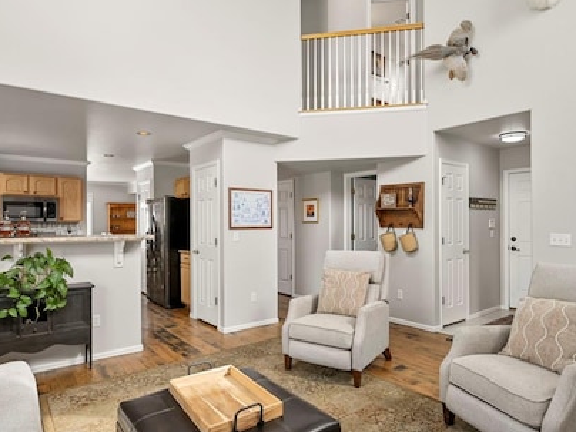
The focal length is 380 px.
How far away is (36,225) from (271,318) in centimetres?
439

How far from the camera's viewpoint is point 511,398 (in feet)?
6.24

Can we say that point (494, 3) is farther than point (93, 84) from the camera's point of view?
Yes

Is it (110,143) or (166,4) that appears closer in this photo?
(166,4)

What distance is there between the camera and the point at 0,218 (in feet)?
18.1

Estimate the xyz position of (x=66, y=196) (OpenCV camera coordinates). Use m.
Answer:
(-3.70, -0.33, 6.16)

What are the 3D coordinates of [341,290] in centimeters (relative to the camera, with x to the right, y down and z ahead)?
(46, 65, 333)

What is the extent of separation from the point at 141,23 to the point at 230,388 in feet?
10.7

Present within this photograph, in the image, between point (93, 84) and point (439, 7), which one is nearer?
point (93, 84)

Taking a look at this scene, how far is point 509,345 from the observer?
7.65 ft

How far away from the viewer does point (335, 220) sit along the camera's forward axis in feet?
19.6

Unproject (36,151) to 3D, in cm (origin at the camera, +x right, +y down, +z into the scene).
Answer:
(-379, -96, 556)

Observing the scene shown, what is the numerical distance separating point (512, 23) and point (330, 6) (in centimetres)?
303

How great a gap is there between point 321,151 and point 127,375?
320 centimetres

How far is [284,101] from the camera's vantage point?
460cm

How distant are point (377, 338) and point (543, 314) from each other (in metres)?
1.21

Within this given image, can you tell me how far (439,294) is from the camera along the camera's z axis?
14.6ft

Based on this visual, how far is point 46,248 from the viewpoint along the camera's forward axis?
3.10m

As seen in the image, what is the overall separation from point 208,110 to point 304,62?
2055 mm

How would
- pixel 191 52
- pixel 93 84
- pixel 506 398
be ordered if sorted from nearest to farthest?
pixel 506 398, pixel 93 84, pixel 191 52

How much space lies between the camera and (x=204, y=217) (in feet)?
15.4

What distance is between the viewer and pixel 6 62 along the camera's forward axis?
9.13 ft

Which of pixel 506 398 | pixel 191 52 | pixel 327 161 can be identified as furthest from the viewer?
pixel 327 161
